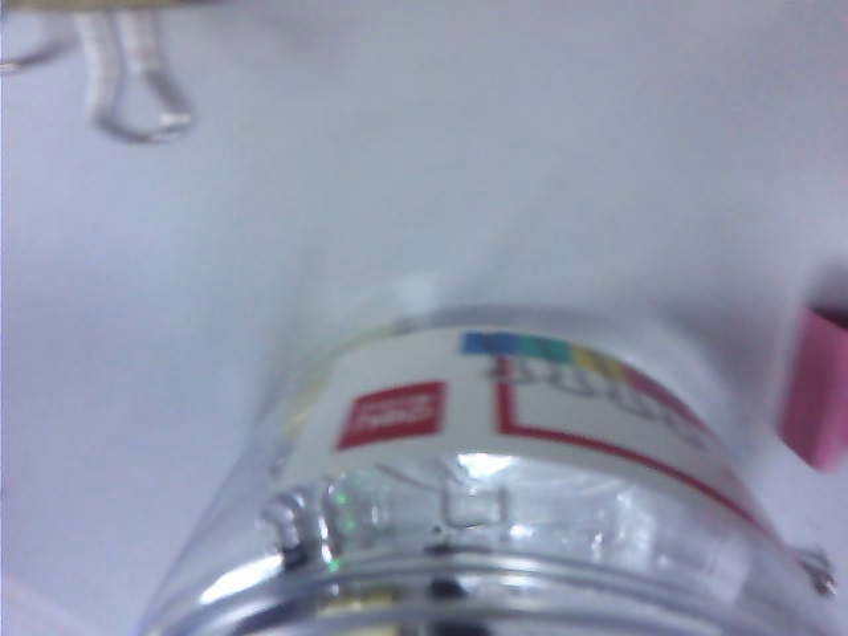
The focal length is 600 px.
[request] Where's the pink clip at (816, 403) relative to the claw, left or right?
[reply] That's right.
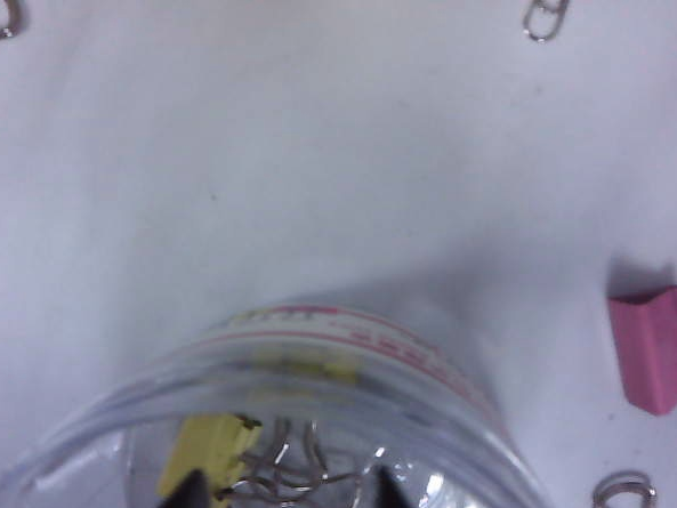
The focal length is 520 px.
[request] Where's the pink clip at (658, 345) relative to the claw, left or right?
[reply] That's right.
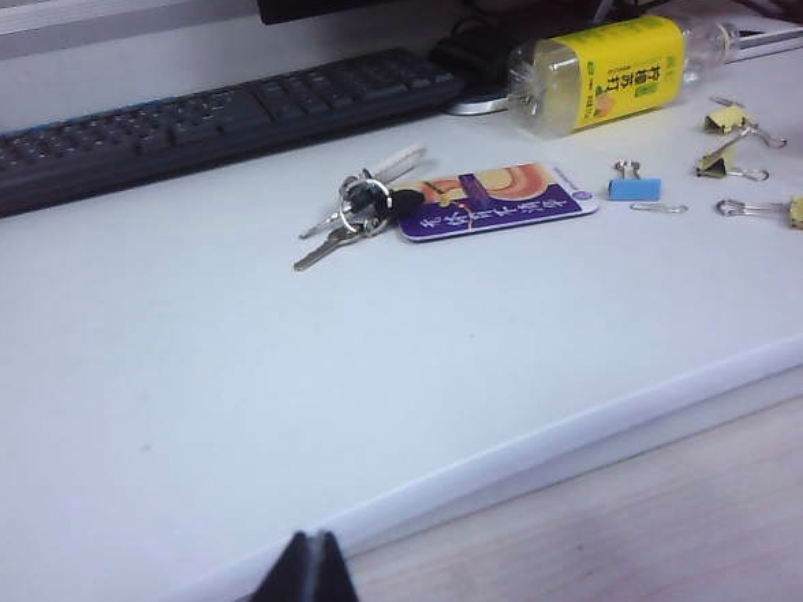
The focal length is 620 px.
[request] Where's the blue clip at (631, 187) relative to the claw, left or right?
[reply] That's right.
